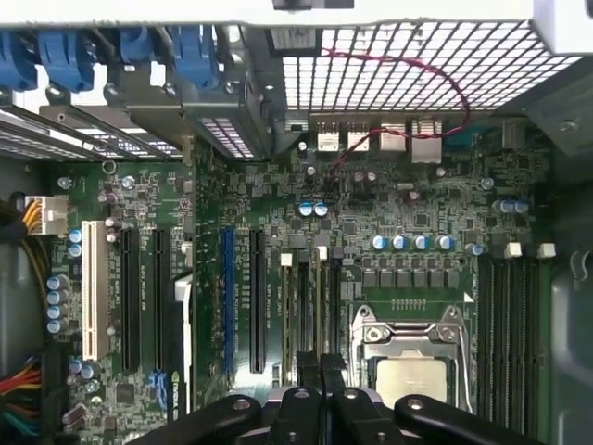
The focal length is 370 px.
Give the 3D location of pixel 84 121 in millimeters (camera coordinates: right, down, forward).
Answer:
(-86, -44, 149)

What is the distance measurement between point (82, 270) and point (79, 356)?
0.056 metres

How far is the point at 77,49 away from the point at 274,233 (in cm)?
14.5

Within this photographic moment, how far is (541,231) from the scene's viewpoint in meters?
0.232

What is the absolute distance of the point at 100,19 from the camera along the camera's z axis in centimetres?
8.3

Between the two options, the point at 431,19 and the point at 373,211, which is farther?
the point at 373,211

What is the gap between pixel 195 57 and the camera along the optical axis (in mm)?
111

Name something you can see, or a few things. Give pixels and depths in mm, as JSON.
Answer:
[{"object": "CPU socket", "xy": [408, 371], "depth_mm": 227}, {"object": "white latch", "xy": [321, 252], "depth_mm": 217}]

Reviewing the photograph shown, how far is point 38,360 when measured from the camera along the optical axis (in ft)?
0.705

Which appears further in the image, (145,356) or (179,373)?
(145,356)

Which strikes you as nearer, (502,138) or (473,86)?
(473,86)

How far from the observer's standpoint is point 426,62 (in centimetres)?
13.3

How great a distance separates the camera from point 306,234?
0.234m

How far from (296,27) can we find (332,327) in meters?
0.185

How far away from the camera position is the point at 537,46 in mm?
125

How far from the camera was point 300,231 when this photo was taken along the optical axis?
0.234m

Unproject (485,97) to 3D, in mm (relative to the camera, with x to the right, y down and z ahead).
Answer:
(92, -63, 176)

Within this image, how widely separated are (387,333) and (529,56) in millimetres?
165
